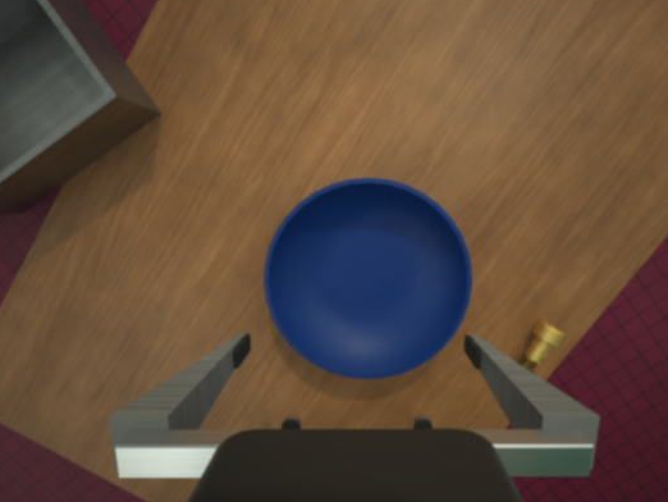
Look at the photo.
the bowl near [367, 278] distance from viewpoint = 217 millimetres.
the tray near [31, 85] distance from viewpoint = 215 millimetres.
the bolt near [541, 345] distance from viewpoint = 203 millimetres.
